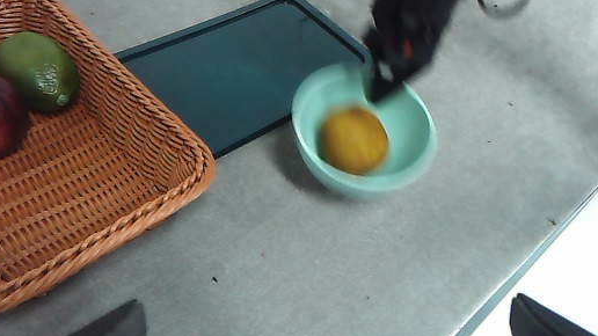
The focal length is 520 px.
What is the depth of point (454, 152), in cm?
54.1
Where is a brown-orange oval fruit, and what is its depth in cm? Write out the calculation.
Location: (354, 139)
Edge pixels: (319, 140), (387, 140)
Apparent span = 387 - 319 = 68 px
Real span ≈ 6.1 cm
Depth = focal length · real span / apparent span = 520 · 6.1 / 68 = 46.6 cm
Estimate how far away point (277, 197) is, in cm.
46.8
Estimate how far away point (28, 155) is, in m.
0.438
